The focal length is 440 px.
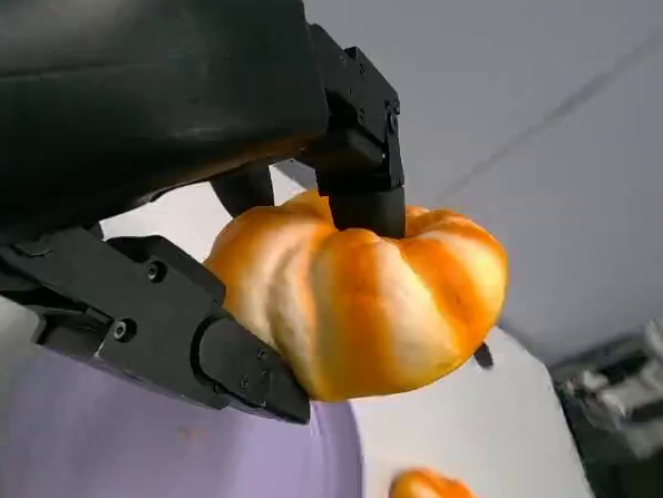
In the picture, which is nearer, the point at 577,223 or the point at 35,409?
the point at 35,409

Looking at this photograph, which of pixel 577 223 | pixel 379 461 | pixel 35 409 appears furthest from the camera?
pixel 577 223

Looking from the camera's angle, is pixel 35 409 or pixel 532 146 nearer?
pixel 35 409

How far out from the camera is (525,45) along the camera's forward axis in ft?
1.114

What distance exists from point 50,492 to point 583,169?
0.459 metres

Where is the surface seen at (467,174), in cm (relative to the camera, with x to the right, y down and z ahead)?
(13.3, -7.3, 42.8)

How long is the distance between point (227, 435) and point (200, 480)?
29mm

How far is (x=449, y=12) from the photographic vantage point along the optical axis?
0.330 m

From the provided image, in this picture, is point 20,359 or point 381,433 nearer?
point 20,359

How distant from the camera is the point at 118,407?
0.214m

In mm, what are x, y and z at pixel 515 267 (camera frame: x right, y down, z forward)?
(213, 22, 507)

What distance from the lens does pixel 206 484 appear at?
0.221 meters

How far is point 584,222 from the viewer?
455 millimetres

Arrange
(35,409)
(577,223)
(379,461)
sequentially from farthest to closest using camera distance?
(577,223) → (379,461) → (35,409)

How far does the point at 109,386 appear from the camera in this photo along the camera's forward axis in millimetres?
216

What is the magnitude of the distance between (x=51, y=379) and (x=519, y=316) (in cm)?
51.9

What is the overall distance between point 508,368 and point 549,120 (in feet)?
0.982

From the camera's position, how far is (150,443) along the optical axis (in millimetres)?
215

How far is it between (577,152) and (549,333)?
0.901 ft

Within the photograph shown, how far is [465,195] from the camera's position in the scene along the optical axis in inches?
17.58

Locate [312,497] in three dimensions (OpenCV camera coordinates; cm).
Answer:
(-1.1, 14.6, 25.4)

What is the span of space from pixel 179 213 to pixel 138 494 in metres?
0.185

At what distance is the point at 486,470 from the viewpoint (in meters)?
0.386
